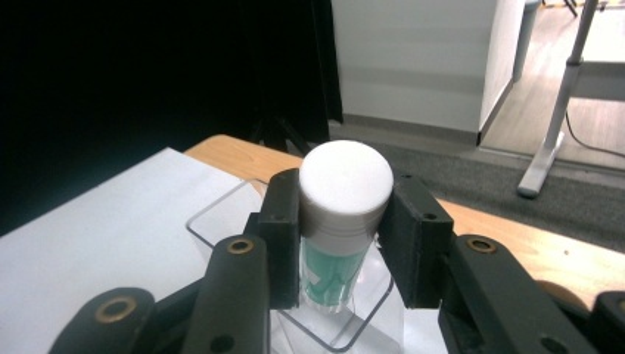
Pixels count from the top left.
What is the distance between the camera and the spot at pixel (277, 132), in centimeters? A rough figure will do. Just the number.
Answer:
142
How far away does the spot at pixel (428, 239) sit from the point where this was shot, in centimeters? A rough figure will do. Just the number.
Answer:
8
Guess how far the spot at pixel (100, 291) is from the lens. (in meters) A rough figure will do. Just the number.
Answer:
0.31
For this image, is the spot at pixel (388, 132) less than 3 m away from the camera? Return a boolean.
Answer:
True
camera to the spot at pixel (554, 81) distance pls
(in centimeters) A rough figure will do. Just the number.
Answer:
200
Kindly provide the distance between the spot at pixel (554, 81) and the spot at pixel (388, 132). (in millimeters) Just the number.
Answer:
1186
